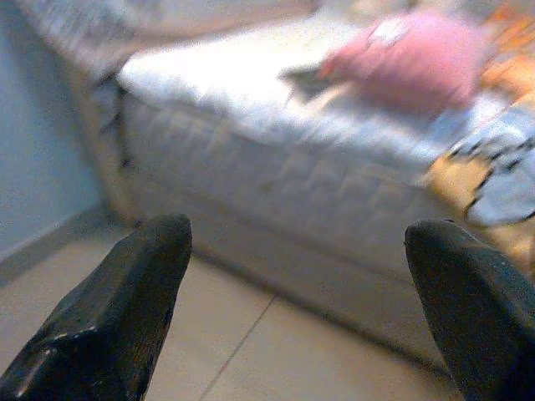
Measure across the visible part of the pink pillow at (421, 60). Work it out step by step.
Actual span: about 22.2 cm
Edges: (354, 39), (477, 79)
Apparent span = sqrt((477 - 354)^2 + (79 - 39)^2) = 129 px
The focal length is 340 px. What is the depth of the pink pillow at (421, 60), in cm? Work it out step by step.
Depth = focal length * actual span / apparent span = 340 * 22.2 / 129 = 58.5 cm
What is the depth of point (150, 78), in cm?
84.4
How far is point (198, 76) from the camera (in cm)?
78.6
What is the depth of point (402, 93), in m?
0.593
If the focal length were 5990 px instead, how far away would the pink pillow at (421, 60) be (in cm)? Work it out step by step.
Depth = focal length * actual span / apparent span = 5990 * 22.2 / 129 = 1030.8 cm
